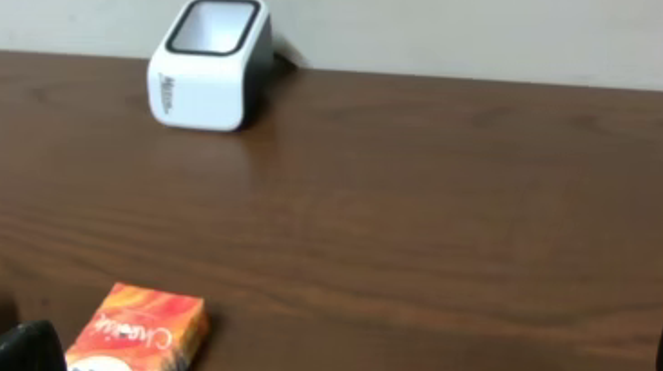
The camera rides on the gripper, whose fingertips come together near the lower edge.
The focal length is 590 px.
left or right from the gripper to the orange box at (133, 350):
Left
approach-axis distance from fingertips to the orange box:
0.14 m
